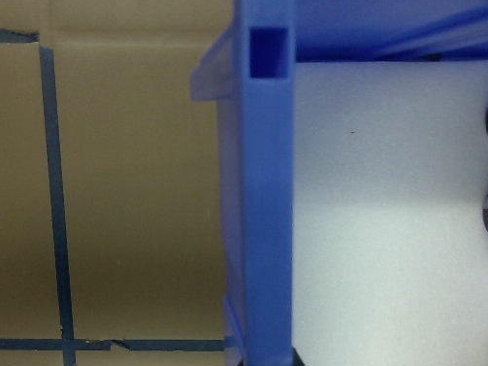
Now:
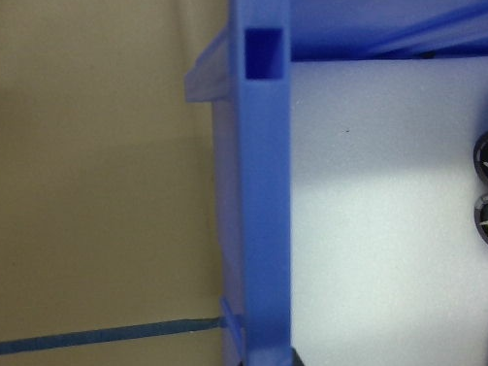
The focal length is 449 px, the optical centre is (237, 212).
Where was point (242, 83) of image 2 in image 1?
moved
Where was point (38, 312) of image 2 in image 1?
out of view
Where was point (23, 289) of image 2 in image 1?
out of view
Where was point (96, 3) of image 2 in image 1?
out of view
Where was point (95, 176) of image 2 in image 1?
out of view
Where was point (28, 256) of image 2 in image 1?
out of view
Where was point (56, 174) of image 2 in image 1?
out of view
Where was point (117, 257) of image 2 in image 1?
out of view
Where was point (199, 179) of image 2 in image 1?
out of view
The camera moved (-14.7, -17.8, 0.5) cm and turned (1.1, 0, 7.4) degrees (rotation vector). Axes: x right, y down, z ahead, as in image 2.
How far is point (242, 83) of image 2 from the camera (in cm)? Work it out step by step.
Same point in image 1: it moved, so can't triangulate
Estimated depth ≈ 9.8 cm
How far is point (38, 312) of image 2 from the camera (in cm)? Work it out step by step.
Same point in image 1: out of view, so can't triangulate
Estimated depth ≈ 31.5 cm
